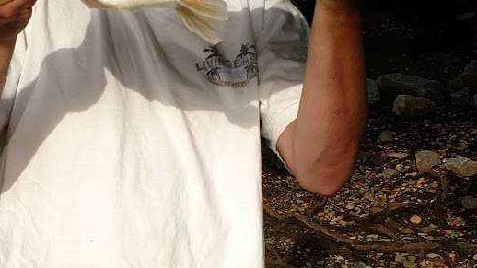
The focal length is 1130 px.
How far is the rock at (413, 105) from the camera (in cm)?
820.3
